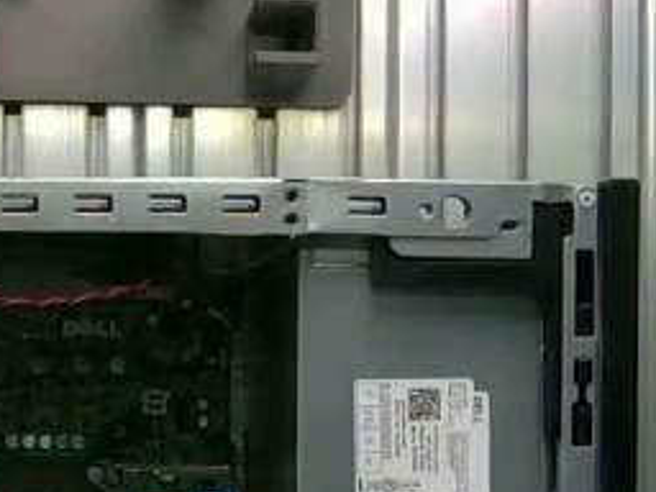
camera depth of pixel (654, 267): 51.5 centimeters
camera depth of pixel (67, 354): 43.9 centimeters
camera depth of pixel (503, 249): 31.9 centimeters
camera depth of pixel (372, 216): 31.2 centimeters
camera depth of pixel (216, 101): 47.5 centimeters
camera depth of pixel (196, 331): 45.0 centimeters
